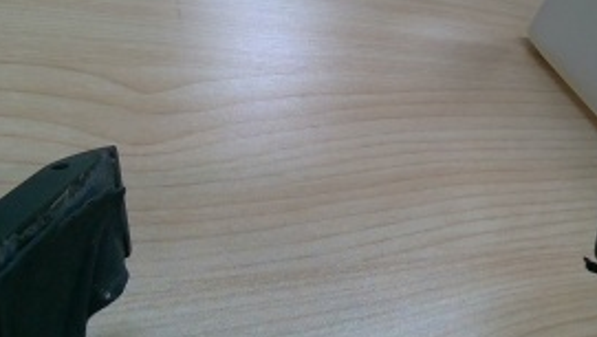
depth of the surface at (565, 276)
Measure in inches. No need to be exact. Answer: 7 inches
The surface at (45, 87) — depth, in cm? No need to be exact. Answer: 17 centimeters
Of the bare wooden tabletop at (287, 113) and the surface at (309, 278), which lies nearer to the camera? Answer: the surface at (309, 278)
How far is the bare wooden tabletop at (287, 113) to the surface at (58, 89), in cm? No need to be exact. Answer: 8 centimeters
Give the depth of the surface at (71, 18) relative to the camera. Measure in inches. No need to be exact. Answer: 8 inches
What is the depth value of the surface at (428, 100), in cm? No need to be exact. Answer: 22 centimeters
